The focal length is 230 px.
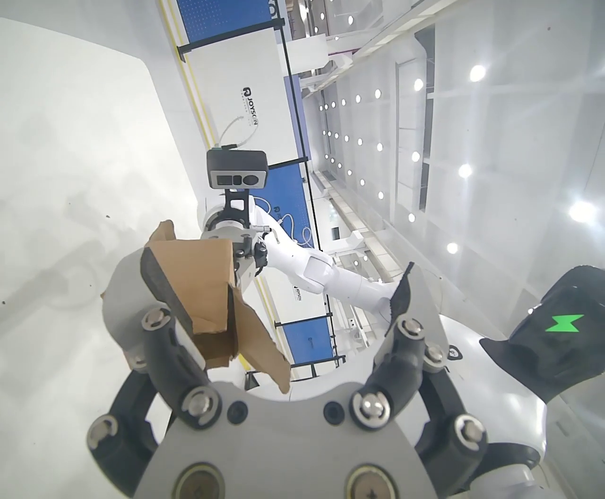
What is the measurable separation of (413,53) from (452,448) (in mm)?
5774

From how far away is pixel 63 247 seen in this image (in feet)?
0.853

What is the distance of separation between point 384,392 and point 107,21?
7.191 feet

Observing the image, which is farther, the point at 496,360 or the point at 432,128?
the point at 432,128

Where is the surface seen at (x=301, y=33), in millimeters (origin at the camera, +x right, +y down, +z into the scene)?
(260, -4482, 4353)

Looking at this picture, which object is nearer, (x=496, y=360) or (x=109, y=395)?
(x=109, y=395)

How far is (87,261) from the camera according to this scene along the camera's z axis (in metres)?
0.291

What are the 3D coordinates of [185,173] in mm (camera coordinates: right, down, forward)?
(-297, -230, 637)

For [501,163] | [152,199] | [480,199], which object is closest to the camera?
[152,199]

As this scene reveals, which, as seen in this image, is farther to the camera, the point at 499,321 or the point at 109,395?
the point at 499,321

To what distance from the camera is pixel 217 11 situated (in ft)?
6.919

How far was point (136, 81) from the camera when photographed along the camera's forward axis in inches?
18.33

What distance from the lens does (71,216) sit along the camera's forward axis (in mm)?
277

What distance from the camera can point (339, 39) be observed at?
13.937ft

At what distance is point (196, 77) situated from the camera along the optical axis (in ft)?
7.890

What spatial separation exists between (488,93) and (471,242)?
2.304 m

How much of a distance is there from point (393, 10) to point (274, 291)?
5.203 m

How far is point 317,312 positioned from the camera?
4130mm

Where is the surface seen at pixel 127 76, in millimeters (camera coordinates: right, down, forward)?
(-334, -367, 436)

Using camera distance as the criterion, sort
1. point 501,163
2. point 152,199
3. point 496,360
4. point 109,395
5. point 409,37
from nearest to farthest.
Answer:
point 109,395
point 496,360
point 152,199
point 501,163
point 409,37

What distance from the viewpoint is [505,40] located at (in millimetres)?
2485

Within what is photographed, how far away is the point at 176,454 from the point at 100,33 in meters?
2.036

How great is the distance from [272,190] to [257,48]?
1530 mm
